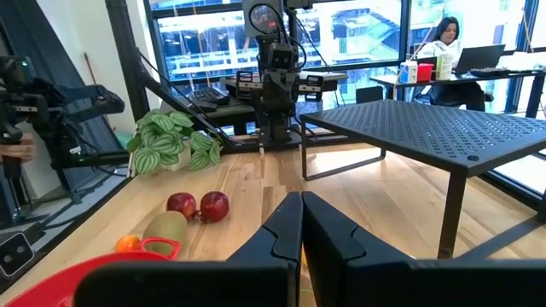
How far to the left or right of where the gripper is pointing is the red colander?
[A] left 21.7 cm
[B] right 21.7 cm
A
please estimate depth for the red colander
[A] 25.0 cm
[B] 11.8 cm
A
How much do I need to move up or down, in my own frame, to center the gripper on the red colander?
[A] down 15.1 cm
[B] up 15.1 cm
A
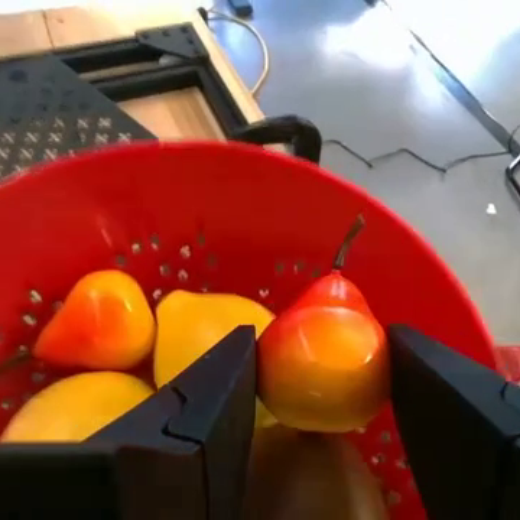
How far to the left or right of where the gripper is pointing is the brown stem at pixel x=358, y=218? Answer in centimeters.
right 1.0 cm
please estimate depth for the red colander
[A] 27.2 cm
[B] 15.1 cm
B
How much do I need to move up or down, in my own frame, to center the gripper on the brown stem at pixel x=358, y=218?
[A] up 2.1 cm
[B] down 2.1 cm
A
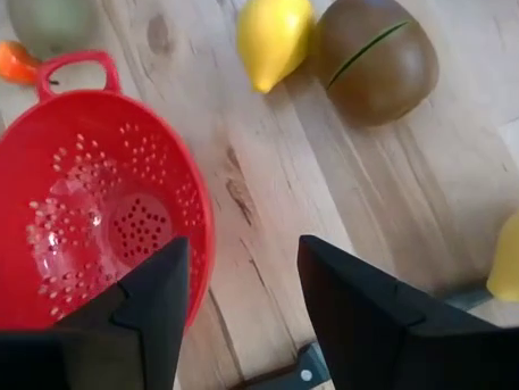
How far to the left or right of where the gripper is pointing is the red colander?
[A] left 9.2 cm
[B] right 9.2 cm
A
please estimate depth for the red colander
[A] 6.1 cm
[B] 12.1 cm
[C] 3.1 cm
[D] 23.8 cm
D
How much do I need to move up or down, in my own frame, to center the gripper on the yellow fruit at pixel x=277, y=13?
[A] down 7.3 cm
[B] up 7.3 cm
B
